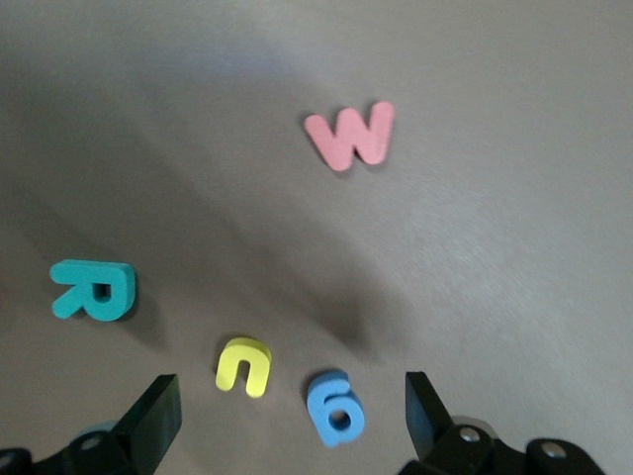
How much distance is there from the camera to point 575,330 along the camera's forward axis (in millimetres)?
178

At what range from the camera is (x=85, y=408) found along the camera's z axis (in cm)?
18.7

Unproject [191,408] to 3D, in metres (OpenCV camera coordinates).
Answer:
(-0.062, 0.083, 0.186)

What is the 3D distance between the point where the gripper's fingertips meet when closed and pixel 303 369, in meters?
0.019

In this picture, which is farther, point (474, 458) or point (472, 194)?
point (472, 194)

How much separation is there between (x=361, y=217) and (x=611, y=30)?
0.415 ft

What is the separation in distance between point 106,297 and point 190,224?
51 mm

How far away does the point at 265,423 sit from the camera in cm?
18.7

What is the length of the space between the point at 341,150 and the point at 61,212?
0.418 feet

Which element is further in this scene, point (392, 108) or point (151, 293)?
point (151, 293)

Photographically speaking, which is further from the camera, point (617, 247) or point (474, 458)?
point (617, 247)

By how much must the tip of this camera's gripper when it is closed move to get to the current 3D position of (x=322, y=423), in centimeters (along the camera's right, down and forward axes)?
(1.3, 2.6, 1.4)

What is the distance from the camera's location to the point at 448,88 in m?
0.159

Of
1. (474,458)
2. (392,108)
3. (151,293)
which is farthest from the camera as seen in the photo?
(151,293)

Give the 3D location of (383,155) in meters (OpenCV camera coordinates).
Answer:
(0.026, -0.034, 0.157)

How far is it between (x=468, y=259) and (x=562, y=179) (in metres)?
0.053

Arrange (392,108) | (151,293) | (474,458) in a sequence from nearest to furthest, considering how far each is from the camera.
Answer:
1. (474,458)
2. (392,108)
3. (151,293)

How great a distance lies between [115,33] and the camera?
0.513ft

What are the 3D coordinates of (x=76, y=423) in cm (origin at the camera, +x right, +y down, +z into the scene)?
(-12.0, 9.1, 18.8)

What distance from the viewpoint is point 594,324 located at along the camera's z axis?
177mm

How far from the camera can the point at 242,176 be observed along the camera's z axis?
0.545 ft

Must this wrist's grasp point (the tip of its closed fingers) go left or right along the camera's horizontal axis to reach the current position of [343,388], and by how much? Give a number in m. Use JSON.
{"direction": "right", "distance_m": 0.022}

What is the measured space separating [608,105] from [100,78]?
0.704 feet

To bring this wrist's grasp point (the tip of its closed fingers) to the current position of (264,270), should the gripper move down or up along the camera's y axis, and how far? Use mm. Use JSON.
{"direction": "up", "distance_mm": 45}

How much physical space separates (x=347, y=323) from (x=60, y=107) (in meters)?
0.157

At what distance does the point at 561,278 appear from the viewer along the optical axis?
173 millimetres

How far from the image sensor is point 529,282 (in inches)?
6.85
